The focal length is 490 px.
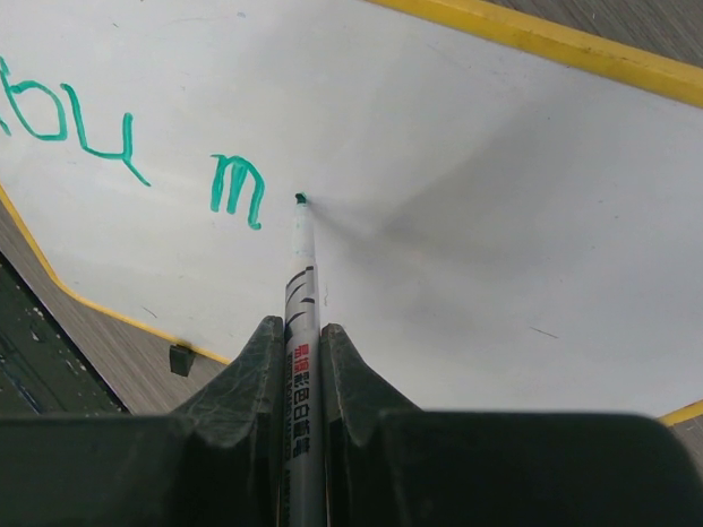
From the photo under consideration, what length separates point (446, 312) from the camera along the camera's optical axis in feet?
0.682

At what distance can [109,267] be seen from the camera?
0.917ft

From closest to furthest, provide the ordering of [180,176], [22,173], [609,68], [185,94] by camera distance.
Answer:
[609,68]
[185,94]
[180,176]
[22,173]

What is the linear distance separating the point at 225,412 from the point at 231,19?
0.107 m

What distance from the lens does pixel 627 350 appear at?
189mm

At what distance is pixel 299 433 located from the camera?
101mm

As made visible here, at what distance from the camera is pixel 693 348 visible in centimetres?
17.7

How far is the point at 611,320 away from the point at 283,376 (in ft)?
0.416

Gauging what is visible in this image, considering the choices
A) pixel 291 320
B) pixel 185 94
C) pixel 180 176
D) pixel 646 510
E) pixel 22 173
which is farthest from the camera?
pixel 22 173

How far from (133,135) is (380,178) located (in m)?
0.098

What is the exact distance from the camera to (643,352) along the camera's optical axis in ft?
0.612

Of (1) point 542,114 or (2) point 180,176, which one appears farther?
(2) point 180,176

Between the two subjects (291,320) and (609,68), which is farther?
(291,320)

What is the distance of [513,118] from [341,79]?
0.155ft

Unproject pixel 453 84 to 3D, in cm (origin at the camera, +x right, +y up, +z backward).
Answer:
(2.6, 4.6, -12.9)

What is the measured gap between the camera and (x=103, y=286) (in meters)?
0.303

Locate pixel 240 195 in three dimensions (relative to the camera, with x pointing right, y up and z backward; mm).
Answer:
(-44, 27, -191)

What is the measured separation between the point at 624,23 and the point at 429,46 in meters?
0.269

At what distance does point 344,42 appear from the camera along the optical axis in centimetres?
12.8

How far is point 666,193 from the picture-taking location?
13.7cm

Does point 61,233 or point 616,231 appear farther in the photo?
point 61,233

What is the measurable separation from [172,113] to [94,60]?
1.20 inches

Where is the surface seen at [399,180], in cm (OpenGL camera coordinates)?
(1.5, 2.7, -16.0)
